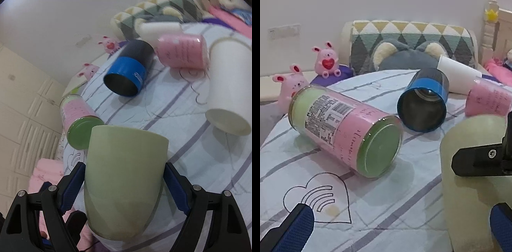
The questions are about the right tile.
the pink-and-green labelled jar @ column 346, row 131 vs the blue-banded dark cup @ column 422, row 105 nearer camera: pink-and-green labelled jar
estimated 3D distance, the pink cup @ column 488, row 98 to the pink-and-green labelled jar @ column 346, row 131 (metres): 0.22
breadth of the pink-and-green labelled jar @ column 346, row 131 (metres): 0.06
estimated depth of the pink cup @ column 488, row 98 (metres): 0.29
